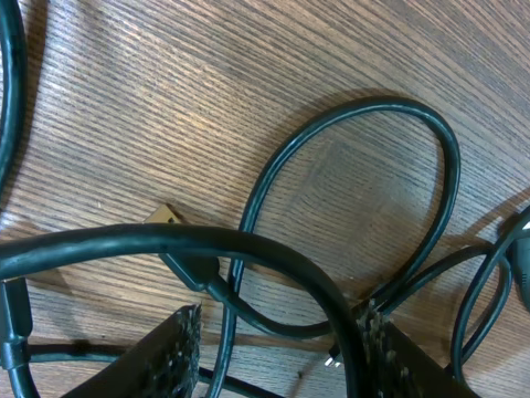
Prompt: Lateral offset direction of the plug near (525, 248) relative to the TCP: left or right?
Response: right

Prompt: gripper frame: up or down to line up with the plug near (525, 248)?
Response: down

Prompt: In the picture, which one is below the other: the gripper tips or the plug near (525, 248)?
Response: the gripper tips

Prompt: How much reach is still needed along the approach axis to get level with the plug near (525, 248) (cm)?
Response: 9.1 centimetres

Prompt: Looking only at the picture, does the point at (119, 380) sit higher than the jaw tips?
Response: no

